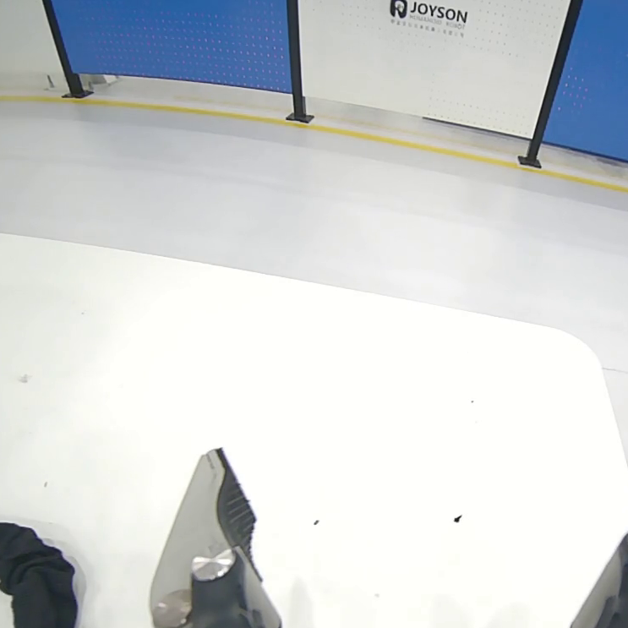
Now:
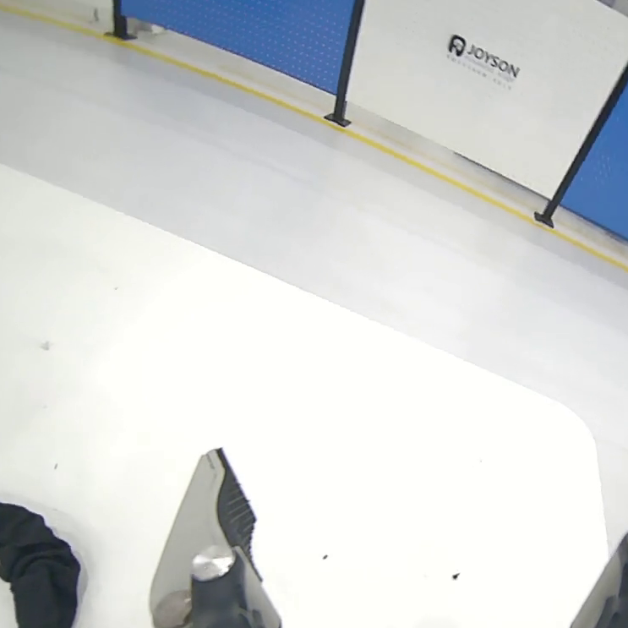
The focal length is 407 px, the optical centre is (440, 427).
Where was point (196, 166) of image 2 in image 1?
[175, 198]
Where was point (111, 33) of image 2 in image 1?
[68, 94]
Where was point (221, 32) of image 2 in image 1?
[168, 62]
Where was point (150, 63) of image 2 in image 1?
[111, 112]
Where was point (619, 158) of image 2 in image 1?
[593, 77]
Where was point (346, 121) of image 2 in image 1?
[309, 116]
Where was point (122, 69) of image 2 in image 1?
[85, 124]
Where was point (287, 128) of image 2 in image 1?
[253, 138]
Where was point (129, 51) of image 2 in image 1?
[89, 107]
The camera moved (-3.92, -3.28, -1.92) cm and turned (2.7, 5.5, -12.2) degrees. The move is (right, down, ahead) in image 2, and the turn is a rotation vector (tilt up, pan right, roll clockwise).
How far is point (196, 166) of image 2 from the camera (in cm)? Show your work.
In image 1: (175, 198)
Lens distortion: too large to triangulate
Estimated depth ≈ 159.1 cm
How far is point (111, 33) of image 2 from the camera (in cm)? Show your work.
In image 1: (68, 94)
Lens distortion: too large to triangulate
Estimated depth ≈ 215.9 cm
